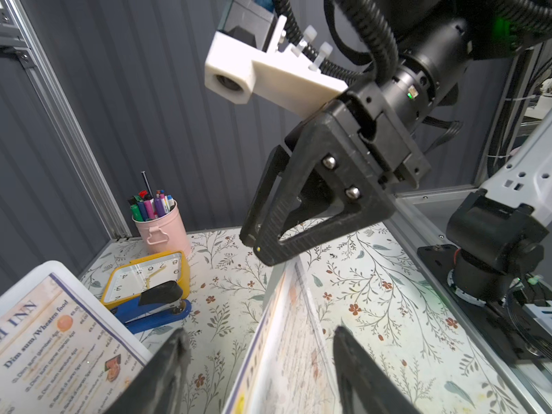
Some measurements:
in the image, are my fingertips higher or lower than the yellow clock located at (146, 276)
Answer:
In the image, the fingertips appear lower than the yellow clock located at (146, 276).
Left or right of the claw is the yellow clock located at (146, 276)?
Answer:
Confirmed: left.
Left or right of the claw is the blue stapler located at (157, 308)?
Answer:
Confirmed: left.
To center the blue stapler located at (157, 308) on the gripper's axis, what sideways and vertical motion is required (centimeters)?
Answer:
It's 17.1 cm left and 23.4 cm down.
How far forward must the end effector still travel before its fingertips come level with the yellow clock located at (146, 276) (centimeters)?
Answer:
Looks like 28.8 cm.
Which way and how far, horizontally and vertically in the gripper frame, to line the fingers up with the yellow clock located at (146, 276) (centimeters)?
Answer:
The gripper should go 22.1 cm left and 23.4 cm down.
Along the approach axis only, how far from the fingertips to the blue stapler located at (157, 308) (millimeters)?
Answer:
Estimated 215 mm.
